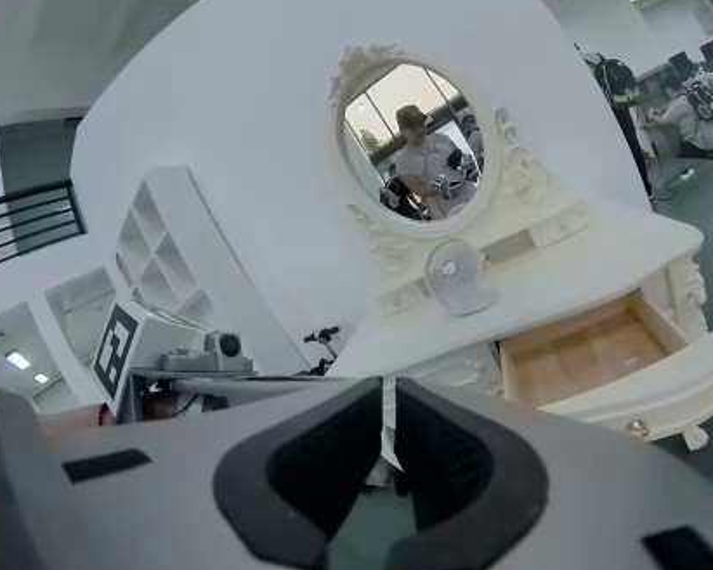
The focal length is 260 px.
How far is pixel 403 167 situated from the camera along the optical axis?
843mm

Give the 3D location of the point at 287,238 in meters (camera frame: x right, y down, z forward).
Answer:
(-0.313, -0.206, 1.158)

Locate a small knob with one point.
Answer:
(637,427)

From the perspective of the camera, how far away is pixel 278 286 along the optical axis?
1.30 m

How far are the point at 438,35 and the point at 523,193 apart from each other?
582mm

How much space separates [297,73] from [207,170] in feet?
2.26

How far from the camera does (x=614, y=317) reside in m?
0.42

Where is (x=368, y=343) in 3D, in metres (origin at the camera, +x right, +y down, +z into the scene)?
(0.037, 0.188, 0.834)

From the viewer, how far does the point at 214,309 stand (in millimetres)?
1207

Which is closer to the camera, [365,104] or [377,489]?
[365,104]

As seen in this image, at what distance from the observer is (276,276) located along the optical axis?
50.29 inches

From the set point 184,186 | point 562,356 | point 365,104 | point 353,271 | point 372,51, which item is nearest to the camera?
point 562,356

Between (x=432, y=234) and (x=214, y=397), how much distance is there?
0.83 meters

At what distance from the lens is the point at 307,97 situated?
860mm

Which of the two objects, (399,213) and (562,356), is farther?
(399,213)

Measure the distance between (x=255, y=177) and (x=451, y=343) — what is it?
3.476ft

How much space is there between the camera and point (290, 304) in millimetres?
1312

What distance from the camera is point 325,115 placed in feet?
2.68
